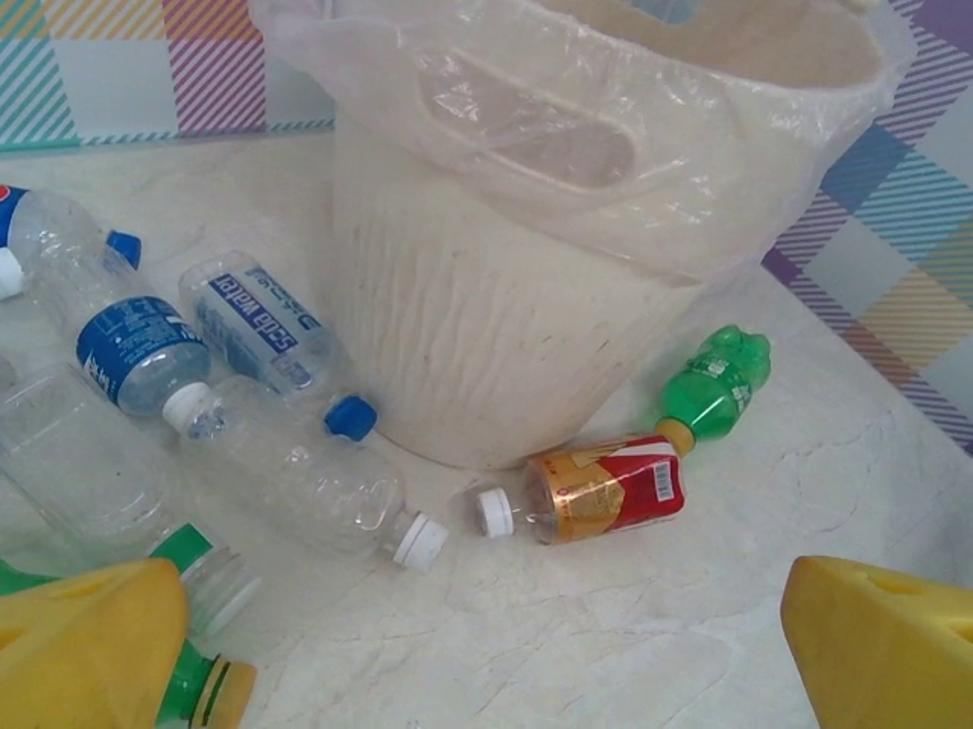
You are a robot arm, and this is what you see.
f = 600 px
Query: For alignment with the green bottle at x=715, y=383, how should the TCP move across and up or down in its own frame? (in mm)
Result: In the end effector's frame, pointing the fingers straight at the green bottle at x=715, y=383 calls for a shift of 184 mm to the right and 142 mm down.
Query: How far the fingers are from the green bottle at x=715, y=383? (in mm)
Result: The green bottle at x=715, y=383 is 412 mm away.
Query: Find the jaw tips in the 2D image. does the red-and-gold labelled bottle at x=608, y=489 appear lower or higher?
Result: The red-and-gold labelled bottle at x=608, y=489 is higher in the 2D image.
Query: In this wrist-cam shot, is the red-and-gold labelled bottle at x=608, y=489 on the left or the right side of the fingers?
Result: Confirmed: right.
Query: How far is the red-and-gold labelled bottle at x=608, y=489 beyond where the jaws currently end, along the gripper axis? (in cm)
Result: 23.6 cm from the fingertips.
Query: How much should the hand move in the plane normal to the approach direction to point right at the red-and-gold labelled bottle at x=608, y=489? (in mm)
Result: You'd move 82 mm to the right and 163 mm down.
